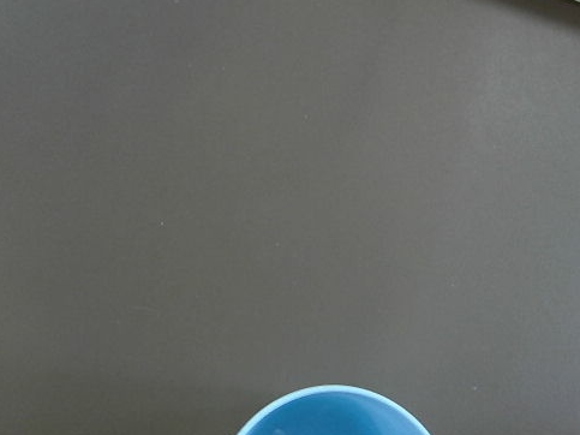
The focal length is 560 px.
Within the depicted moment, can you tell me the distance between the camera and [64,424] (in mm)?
245

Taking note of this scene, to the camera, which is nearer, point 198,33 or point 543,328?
point 543,328

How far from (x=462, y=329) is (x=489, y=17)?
0.168 meters

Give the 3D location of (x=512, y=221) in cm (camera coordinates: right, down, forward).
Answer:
(11.0, 0.2, 27.8)

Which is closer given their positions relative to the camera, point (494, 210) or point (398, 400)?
point (398, 400)

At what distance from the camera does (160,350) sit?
25.5 cm

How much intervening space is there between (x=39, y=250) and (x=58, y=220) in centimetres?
1.7

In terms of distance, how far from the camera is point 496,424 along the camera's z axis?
254mm

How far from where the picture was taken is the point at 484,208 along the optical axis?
0.279m

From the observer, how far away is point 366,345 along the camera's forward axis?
26.0 cm

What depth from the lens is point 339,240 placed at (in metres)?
0.271

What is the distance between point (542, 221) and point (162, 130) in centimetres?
19.5

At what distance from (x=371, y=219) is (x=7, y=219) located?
17.6 centimetres

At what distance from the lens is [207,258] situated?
266 mm

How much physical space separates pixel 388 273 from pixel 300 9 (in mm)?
148

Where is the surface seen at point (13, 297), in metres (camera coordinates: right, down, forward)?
(-0.129, 0.037, 0.257)

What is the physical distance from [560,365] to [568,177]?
0.310 ft

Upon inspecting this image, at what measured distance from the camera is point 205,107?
0.284m

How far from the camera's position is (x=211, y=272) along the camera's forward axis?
10.41 inches

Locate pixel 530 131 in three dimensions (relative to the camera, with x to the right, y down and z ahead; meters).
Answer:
(0.124, -0.044, 0.289)
